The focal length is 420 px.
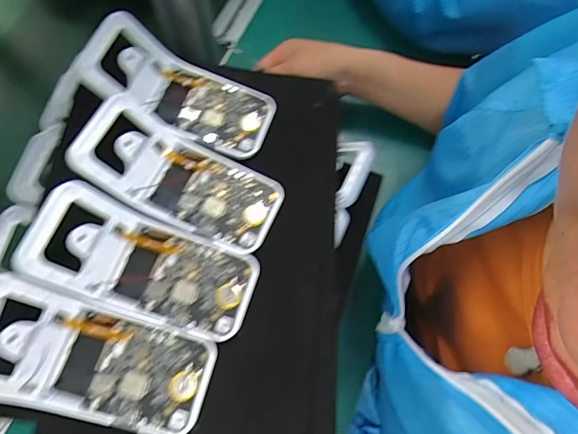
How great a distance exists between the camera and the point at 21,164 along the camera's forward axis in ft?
1.359

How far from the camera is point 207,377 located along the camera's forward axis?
0.328m

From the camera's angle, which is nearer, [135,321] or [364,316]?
[135,321]

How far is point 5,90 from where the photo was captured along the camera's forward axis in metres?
0.589

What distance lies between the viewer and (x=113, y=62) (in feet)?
1.211

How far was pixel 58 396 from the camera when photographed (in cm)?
31.2

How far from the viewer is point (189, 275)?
353 millimetres

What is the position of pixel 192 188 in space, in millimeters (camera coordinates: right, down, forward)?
(-88, -26, 380)

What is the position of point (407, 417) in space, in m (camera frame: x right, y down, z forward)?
(0.093, 0.156, 0.328)

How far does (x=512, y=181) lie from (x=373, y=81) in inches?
11.18

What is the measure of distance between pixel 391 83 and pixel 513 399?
36.1 centimetres

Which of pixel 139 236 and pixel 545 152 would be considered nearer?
pixel 545 152

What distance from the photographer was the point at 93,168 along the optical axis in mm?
342

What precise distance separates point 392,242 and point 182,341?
183 millimetres

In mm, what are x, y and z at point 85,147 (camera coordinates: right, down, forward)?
(-162, -56, 335)

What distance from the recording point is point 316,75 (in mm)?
458

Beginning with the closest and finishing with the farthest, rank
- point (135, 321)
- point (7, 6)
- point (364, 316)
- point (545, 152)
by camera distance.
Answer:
point (545, 152) → point (135, 321) → point (364, 316) → point (7, 6)

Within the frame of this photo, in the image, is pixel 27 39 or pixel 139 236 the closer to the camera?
pixel 139 236

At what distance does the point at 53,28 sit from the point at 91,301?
0.529 meters

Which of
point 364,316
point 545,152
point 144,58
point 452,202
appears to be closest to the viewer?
point 545,152

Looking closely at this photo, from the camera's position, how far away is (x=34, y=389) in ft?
1.016

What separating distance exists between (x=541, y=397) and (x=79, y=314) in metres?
0.314

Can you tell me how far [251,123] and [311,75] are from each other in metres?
0.098
